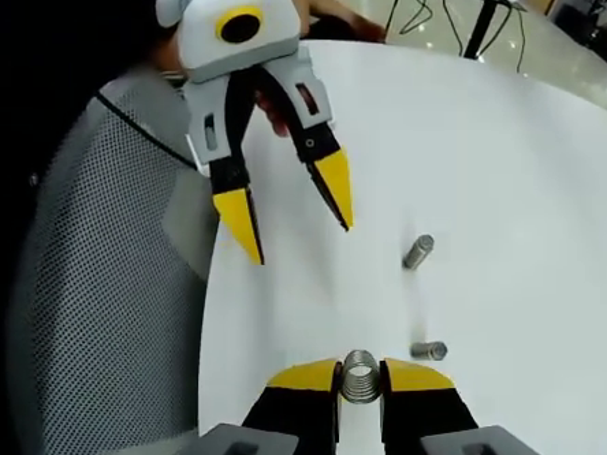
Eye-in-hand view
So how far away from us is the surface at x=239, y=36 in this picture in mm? 132 millimeters
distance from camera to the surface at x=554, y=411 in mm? 173 millimeters
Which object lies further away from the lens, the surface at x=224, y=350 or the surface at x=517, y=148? the surface at x=517, y=148
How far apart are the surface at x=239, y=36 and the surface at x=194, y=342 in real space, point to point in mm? 297 millimeters
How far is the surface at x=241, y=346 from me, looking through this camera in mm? 248 millimeters
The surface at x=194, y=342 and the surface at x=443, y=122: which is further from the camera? the surface at x=443, y=122
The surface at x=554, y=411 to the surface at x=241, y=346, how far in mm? 341 millimeters
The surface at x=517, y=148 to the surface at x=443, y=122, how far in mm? 121 millimeters
